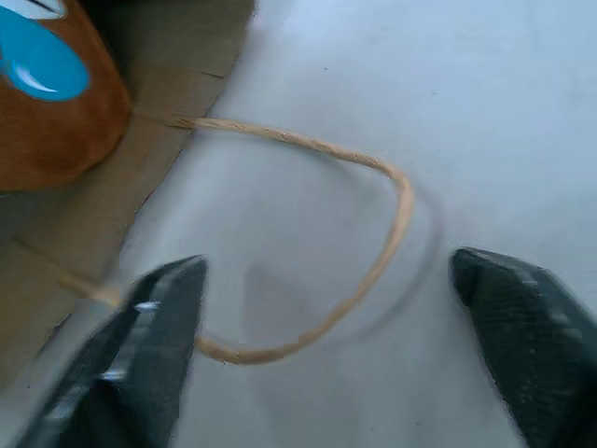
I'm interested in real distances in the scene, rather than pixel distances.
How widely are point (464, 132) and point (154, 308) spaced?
0.107 m

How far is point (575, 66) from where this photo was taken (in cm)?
12.0

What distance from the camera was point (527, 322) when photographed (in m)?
0.071

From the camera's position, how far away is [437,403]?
0.300 feet

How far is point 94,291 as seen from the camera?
127mm

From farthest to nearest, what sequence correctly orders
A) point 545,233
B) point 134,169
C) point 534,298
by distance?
point 134,169, point 545,233, point 534,298

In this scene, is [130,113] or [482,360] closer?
[482,360]

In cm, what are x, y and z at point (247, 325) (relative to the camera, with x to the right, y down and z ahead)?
(-1.4, 3.1, 11.1)

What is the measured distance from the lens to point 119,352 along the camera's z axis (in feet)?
0.200

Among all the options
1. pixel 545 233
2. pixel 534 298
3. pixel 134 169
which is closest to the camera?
pixel 534 298

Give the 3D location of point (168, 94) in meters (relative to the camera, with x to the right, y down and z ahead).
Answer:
(-0.052, -0.054, 0.151)

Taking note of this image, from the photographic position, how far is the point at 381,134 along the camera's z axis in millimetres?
126

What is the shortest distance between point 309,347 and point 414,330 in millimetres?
30

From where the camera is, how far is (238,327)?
0.367 ft

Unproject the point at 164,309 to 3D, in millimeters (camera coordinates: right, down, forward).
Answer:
(-25, 17, 72)

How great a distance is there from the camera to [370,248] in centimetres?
11.2

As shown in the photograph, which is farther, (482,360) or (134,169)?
(134,169)

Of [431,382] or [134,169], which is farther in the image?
[134,169]

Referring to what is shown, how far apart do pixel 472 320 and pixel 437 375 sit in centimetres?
1.7

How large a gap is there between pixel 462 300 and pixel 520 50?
9.3 centimetres

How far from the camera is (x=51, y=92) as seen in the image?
0.395 ft

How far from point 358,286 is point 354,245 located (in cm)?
1.3

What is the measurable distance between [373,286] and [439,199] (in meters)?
0.034
